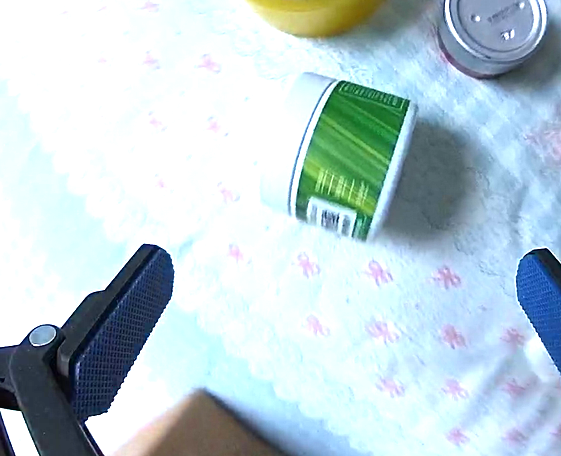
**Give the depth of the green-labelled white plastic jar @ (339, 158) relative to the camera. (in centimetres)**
15.0

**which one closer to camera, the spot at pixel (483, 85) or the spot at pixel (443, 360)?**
spot at pixel (483, 85)

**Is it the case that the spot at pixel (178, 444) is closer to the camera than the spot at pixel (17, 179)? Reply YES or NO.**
YES.

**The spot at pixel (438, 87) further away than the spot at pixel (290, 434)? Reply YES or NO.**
NO.

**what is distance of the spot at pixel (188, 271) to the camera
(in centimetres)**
23.8

